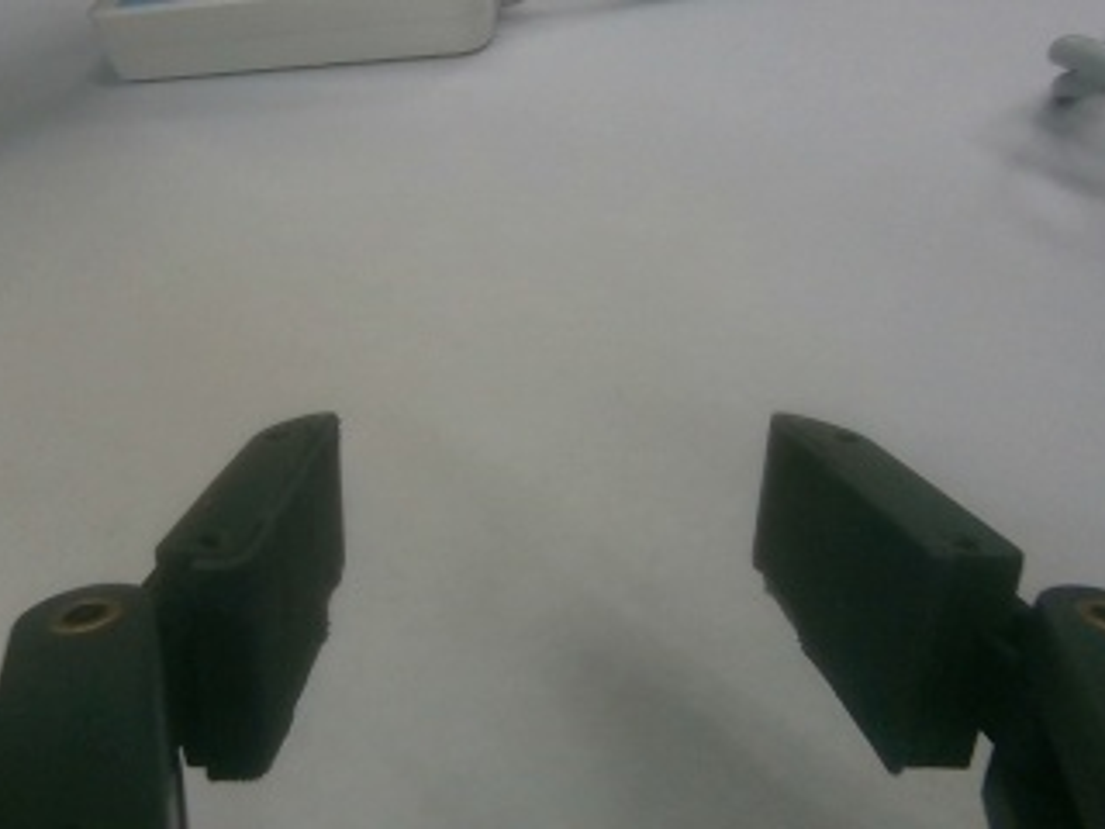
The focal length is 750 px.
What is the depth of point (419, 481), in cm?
16.9
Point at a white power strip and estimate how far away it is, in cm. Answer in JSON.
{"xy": [167, 39], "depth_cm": 30.1}
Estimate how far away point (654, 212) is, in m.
0.22
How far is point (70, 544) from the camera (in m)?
0.17
